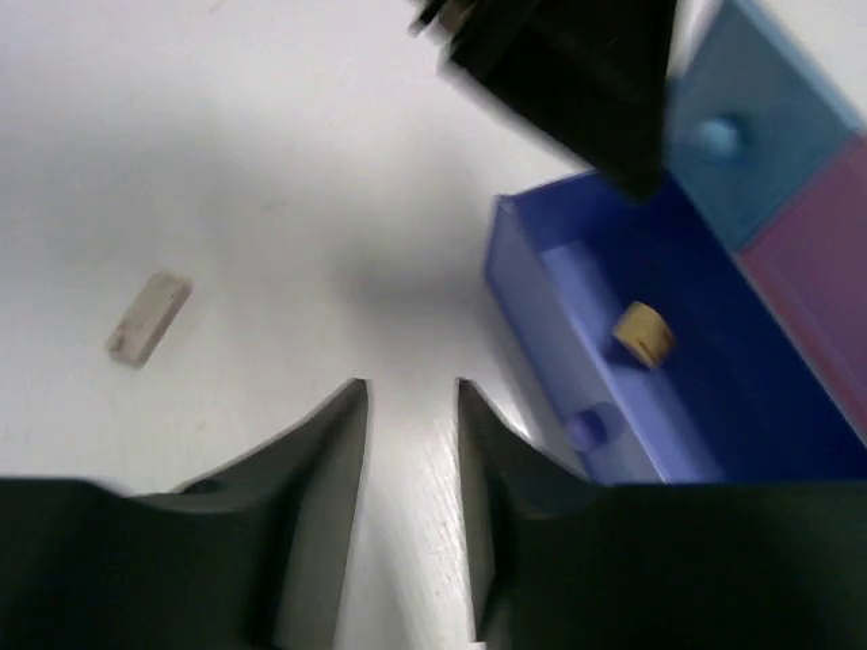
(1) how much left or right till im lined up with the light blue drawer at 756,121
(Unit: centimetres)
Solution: right 12.7
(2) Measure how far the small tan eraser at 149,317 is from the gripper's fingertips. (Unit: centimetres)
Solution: 21.1
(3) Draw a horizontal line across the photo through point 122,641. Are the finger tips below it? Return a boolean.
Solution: false
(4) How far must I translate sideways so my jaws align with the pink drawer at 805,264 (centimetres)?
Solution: right 14.9
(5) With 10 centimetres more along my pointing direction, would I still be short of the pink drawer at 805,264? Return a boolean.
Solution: false
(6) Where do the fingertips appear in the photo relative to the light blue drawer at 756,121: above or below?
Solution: below
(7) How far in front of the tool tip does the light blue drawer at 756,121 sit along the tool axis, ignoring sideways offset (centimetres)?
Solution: 10.6
